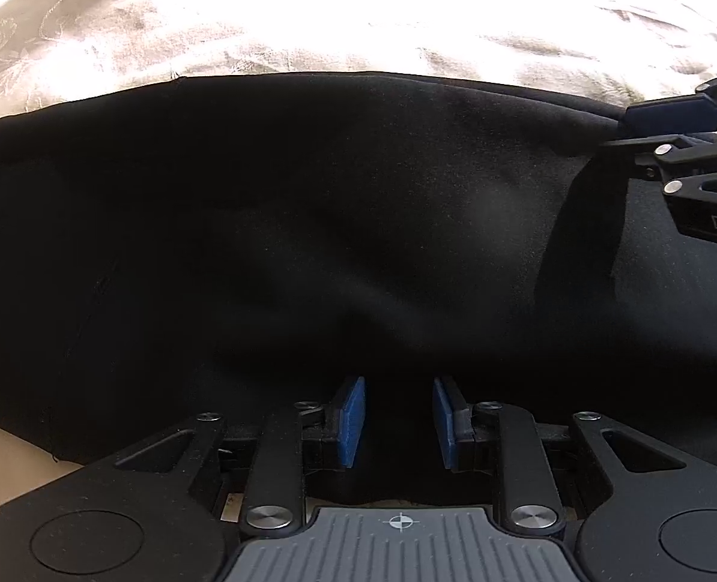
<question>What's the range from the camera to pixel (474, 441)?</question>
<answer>~9.1 centimeters</answer>
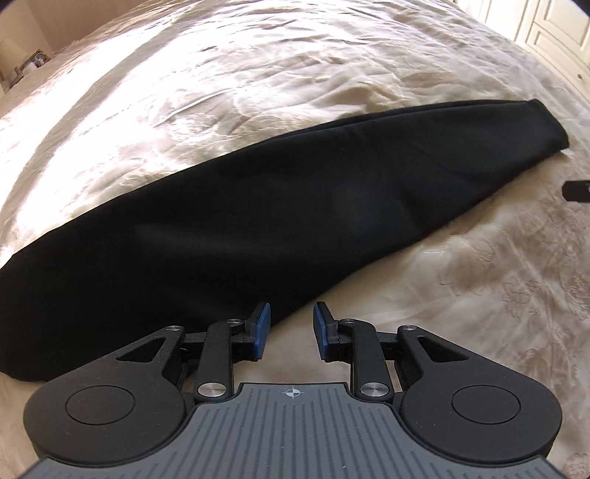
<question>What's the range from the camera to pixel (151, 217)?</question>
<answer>~21.6 centimeters</answer>
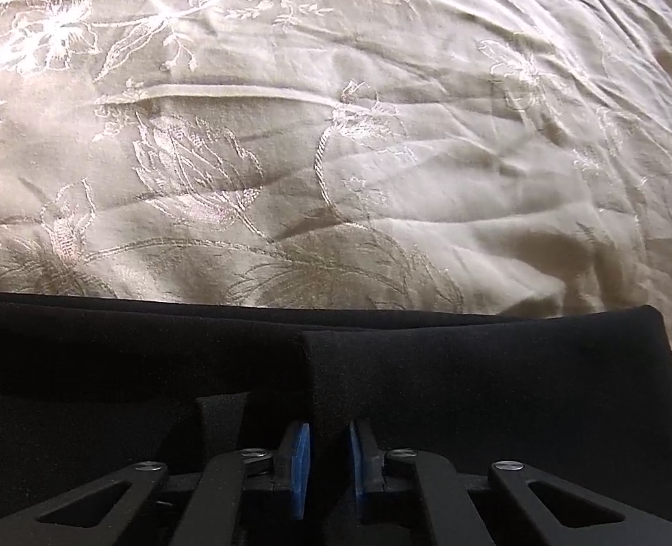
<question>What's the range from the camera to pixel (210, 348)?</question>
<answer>~14.9 centimeters</answer>
